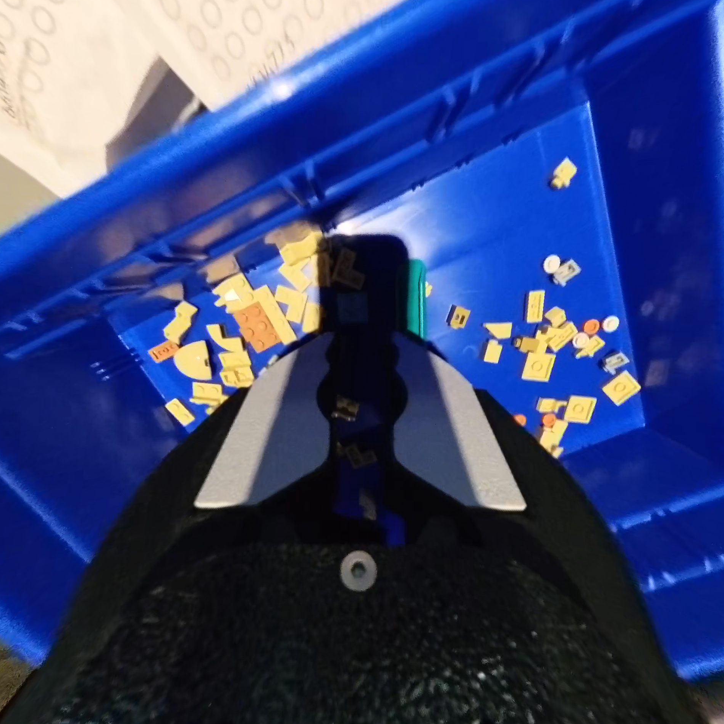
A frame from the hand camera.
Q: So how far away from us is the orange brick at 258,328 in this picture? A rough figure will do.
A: About 0.16 m
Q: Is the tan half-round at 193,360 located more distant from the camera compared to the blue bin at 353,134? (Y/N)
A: Y
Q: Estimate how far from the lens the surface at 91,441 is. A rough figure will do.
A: About 0.14 m
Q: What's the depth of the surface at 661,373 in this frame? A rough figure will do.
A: About 0.17 m
